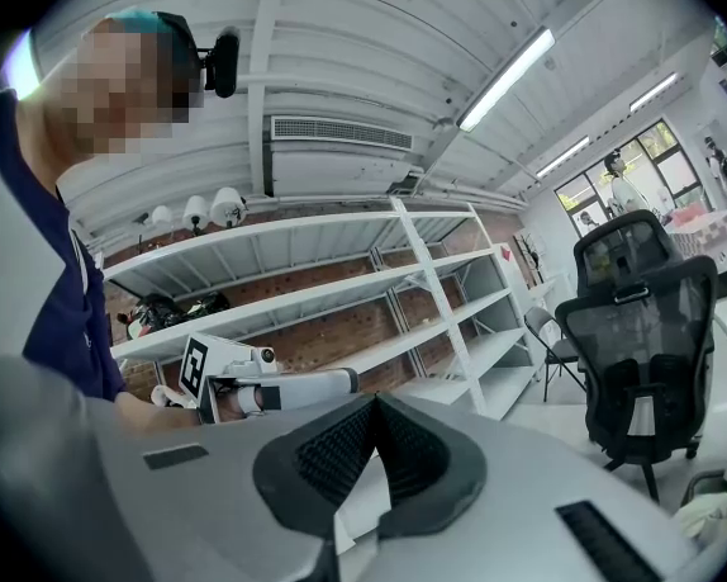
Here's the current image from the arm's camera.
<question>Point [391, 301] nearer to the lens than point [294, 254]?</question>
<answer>No.</answer>
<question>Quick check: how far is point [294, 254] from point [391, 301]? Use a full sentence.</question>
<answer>The straight-line distance between point [294, 254] and point [391, 301] is 3.0 ft.</answer>
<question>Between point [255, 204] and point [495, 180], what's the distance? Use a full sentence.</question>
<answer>As the crow flies, point [255, 204] to point [495, 180] is 12.5 ft.</answer>
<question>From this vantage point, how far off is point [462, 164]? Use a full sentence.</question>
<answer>The range from the camera to point [462, 164] is 7.5 ft.</answer>
